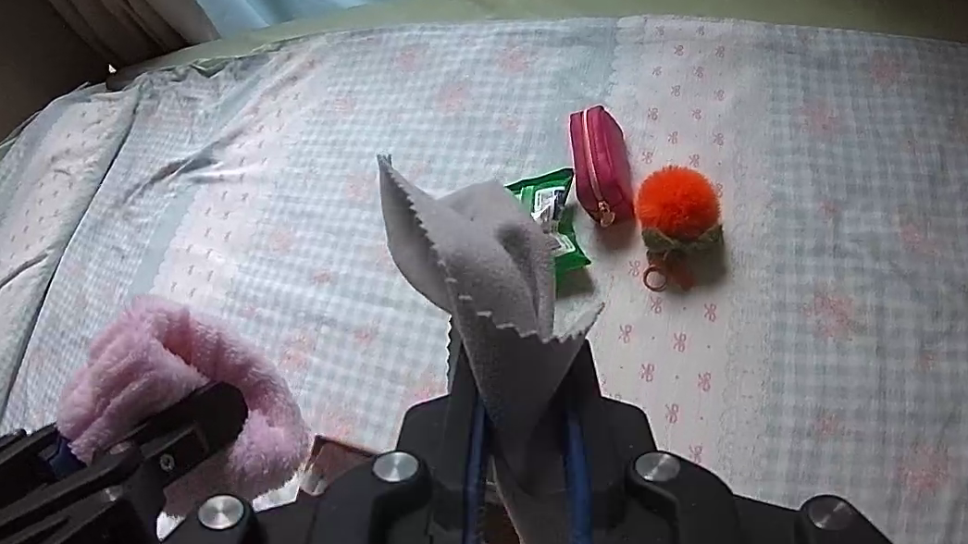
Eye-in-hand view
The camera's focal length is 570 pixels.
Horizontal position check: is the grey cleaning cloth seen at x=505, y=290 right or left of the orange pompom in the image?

Left

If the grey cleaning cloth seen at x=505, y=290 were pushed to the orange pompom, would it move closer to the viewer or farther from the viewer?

Farther

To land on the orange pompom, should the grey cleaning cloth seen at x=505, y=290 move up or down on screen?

Up

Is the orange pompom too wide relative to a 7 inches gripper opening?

No

